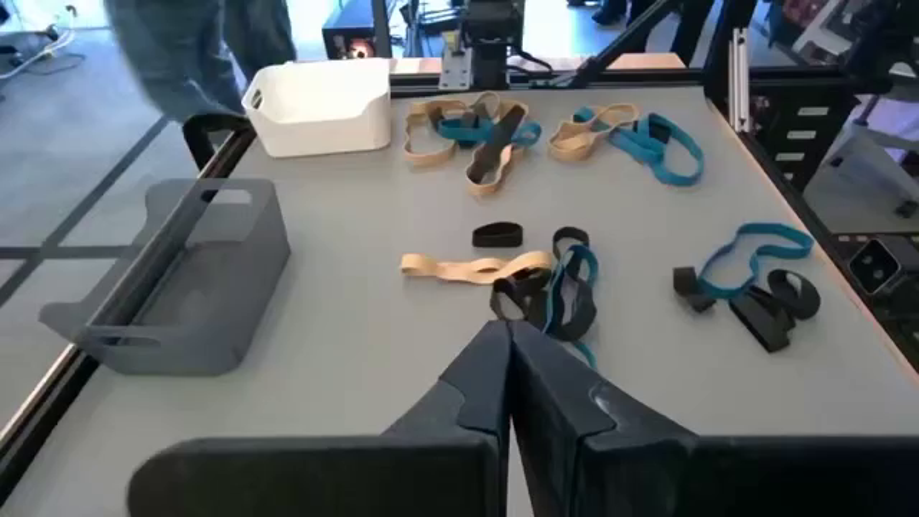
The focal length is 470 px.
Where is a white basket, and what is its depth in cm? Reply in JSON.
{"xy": [313, 102], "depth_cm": 73.8}
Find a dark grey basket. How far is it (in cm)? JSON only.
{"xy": [196, 295], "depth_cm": 46.8}
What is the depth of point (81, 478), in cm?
34.5
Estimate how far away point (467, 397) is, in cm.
6.9
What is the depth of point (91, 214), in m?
1.98
